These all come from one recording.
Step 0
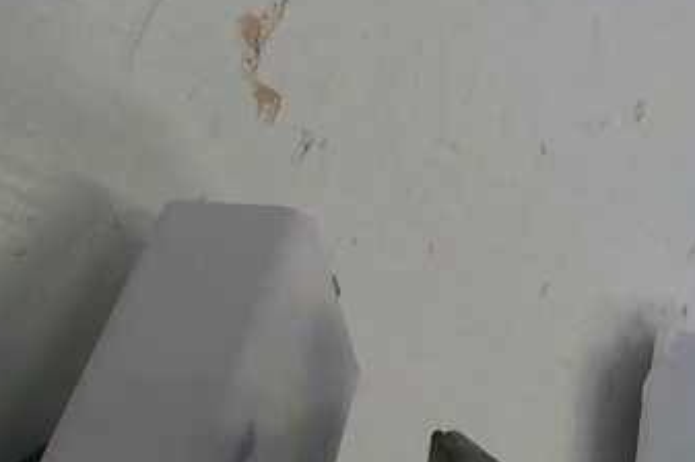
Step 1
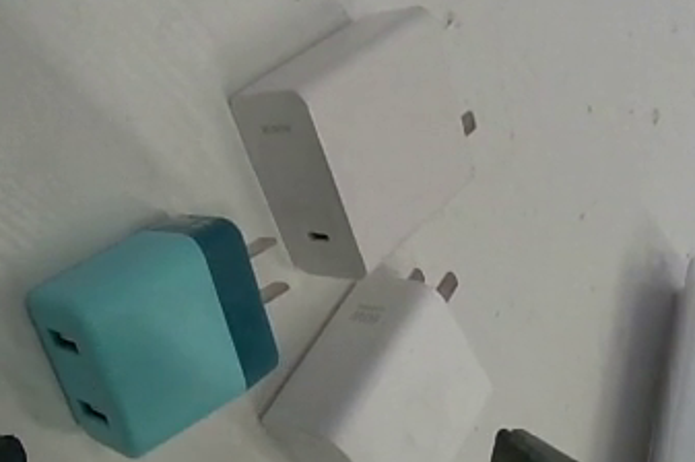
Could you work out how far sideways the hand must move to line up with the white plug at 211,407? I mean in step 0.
Left by 5 mm
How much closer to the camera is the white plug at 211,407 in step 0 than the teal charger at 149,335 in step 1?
61 mm
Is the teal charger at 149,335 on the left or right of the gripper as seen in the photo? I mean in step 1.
Left
